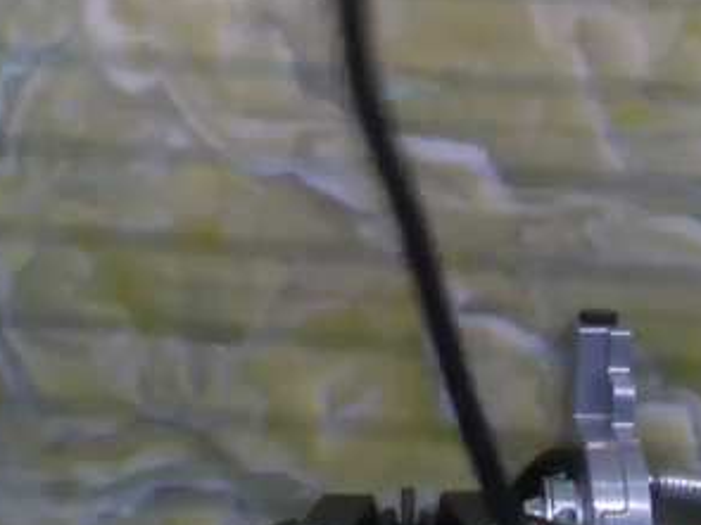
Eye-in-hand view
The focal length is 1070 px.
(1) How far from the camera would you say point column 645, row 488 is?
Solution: 41.3 centimeters
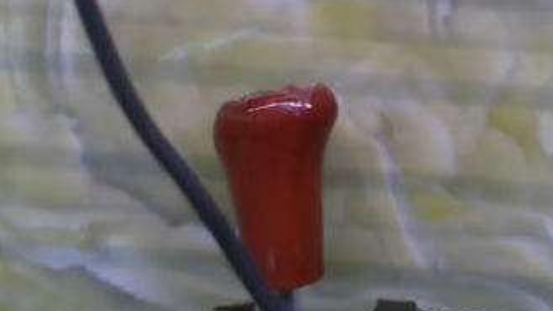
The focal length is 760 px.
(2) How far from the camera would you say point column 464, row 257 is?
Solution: 32.5 centimeters
